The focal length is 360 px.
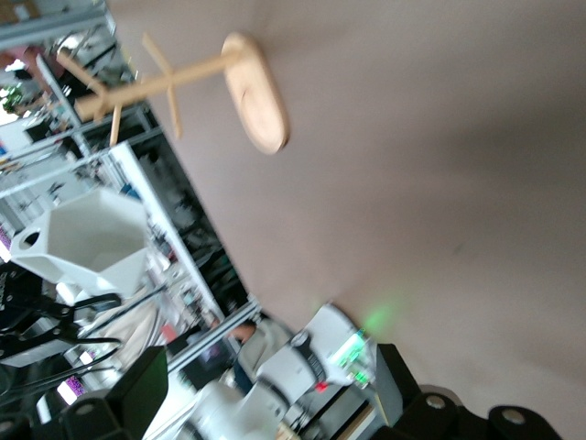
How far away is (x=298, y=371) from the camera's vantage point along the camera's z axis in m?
0.806

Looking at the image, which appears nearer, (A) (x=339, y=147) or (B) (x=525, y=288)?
(B) (x=525, y=288)

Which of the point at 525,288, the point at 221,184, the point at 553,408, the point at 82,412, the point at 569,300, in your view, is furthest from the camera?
the point at 221,184

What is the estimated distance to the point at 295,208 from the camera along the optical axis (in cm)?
80.9

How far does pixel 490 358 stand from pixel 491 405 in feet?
0.410

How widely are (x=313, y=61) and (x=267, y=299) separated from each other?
101.2cm

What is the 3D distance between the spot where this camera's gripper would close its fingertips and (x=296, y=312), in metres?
1.052

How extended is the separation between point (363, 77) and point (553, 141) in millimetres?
237

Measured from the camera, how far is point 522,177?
0.370 m

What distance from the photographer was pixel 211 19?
0.679 meters

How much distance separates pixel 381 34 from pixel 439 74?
0.088 meters

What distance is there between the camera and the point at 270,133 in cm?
70.5

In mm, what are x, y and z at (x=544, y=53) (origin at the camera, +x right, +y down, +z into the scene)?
(214, -144, 302)

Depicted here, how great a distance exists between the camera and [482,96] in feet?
1.182

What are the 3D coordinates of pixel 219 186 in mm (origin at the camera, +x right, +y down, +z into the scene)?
(-245, -112, 1141)

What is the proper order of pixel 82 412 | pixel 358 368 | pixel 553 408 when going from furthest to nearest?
pixel 358 368 → pixel 553 408 → pixel 82 412

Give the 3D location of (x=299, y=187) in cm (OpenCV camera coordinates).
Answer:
(0.9, -7.1, 74.4)

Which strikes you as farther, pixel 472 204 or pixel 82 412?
pixel 472 204

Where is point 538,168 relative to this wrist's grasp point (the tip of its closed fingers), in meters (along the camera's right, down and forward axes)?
(0.255, -0.113, 0.189)

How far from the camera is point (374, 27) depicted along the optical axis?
1.366 feet

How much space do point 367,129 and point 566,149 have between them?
24.5 centimetres

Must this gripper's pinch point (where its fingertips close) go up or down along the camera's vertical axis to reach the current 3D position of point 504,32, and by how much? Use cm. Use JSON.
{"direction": "up", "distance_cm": 23.0}

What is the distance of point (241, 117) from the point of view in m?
0.791

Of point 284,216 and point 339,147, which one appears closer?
point 339,147

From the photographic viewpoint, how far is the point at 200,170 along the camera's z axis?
3.956 feet

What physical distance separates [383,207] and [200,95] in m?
0.586

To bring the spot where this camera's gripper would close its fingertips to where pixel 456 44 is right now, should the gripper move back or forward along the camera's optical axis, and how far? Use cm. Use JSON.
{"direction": "forward", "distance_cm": 19.1}
